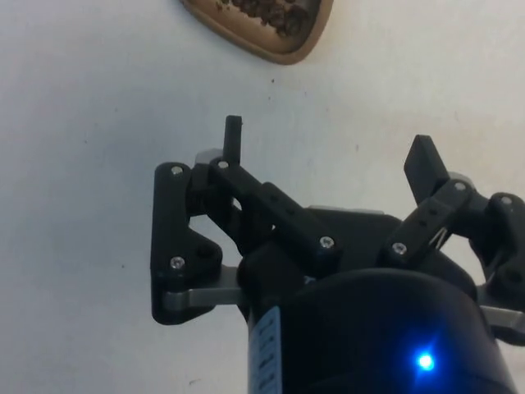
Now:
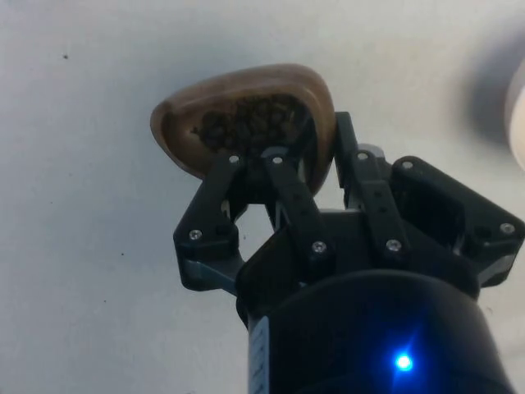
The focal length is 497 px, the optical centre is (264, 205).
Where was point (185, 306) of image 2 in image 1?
hidden
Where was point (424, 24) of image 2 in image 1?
out of view
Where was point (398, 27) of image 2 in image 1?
out of view
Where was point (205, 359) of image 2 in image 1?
[218, 340]
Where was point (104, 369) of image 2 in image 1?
[102, 344]
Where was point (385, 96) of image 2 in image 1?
[488, 58]
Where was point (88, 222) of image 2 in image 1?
[123, 168]
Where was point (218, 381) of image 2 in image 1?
[226, 366]
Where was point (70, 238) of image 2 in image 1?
[98, 185]
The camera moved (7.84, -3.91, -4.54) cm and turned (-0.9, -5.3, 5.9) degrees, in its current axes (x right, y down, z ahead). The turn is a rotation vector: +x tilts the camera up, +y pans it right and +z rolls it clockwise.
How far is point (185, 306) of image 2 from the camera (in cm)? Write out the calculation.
In image 1: hidden, so can't triangulate
Estimated depth ≈ 49.7 cm
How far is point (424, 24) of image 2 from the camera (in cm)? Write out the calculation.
In image 1: out of view, so can't triangulate
Estimated depth ≈ 32.7 cm
